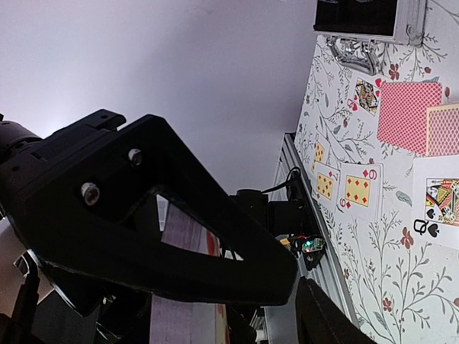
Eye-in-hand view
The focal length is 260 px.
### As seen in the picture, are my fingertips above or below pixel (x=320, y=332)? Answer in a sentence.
The fingertips appear above pixel (x=320, y=332) in the picture.

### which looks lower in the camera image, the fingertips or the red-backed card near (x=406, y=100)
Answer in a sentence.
In the camera image, the fingertips appear lower than the red-backed card near (x=406, y=100).

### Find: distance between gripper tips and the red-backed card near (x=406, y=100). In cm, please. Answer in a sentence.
It measures 22.2 cm.

